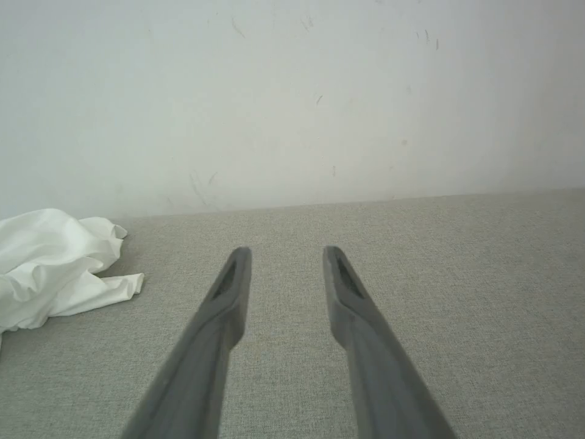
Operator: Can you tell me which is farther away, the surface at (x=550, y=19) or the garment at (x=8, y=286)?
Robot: The surface at (x=550, y=19).
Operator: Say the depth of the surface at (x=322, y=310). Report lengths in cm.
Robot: 26.5 cm from the camera.
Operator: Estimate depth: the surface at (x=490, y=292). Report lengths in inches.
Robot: Estimated at 10.7 in.
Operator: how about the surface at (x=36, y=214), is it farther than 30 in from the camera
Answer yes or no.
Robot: no
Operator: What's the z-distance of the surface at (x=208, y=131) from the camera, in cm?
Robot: Depth: 50.9 cm.
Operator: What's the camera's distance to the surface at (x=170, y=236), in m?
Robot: Roughly 0.392 m from the viewpoint.
